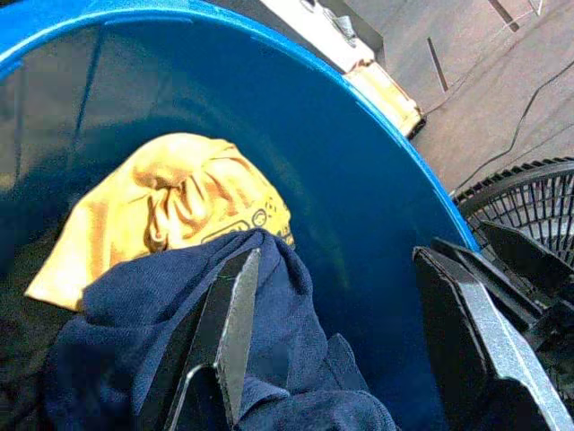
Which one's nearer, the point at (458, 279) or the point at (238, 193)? point at (458, 279)
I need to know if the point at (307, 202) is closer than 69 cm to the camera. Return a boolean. True
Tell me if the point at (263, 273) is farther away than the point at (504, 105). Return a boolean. False
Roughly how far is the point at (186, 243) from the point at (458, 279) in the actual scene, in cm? 18.3
